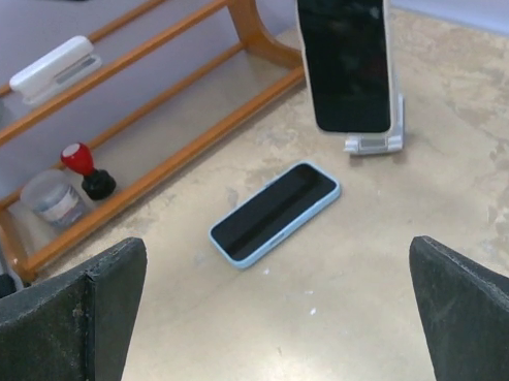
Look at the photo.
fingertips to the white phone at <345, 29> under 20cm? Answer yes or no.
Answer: no
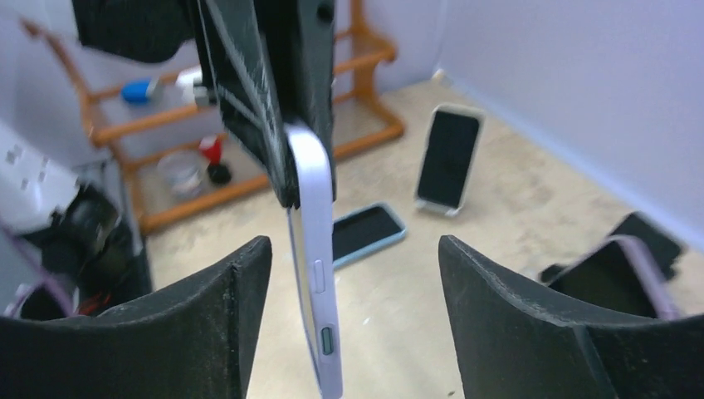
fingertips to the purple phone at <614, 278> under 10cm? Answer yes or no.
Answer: no
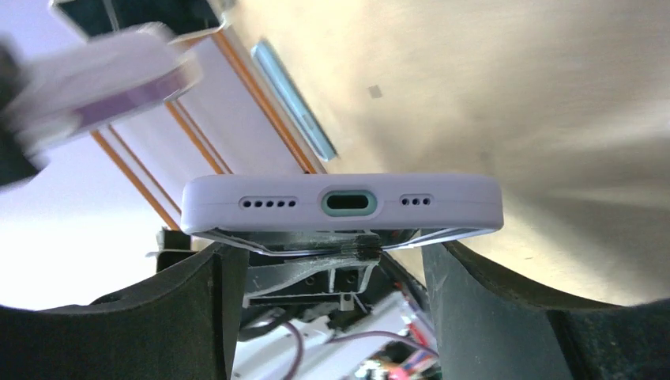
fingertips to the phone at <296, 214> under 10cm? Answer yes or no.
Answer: yes
